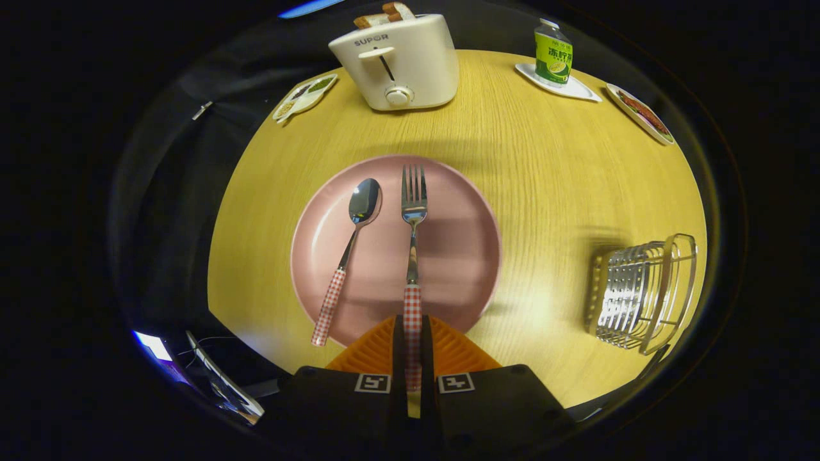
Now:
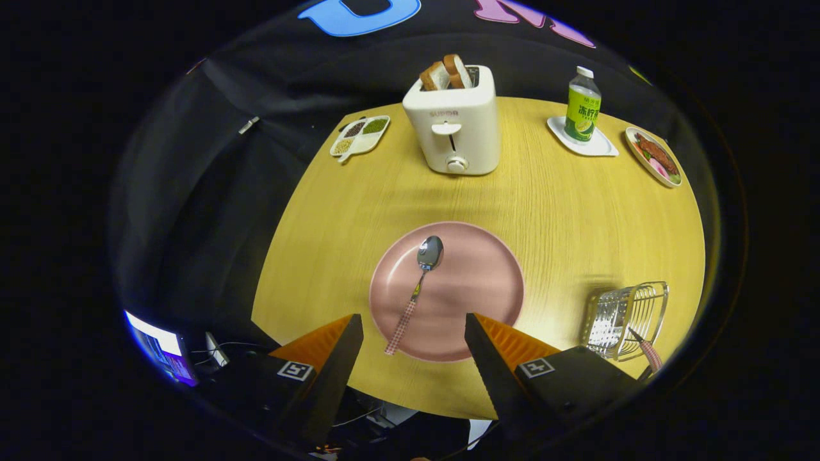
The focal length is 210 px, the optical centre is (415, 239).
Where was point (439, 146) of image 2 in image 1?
[374, 77]
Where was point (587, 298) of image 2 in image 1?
[590, 260]
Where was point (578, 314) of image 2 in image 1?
[580, 282]
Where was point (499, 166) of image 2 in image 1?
[456, 99]
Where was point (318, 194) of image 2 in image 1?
[257, 160]
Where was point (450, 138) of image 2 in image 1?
[383, 64]
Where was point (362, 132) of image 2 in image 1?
[307, 92]
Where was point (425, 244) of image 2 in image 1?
[357, 190]
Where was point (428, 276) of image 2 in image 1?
[363, 233]
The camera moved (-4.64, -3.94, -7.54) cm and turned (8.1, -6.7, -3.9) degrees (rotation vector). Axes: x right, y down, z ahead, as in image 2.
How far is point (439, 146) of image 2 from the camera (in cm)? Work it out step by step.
Same point in image 1: (374, 77)
Lens distortion: too large to triangulate
Estimated depth ≈ 27.8 cm
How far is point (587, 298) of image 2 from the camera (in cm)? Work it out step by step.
Same point in image 1: (590, 260)
Lens distortion: too large to triangulate
Estimated depth ≈ 19.7 cm
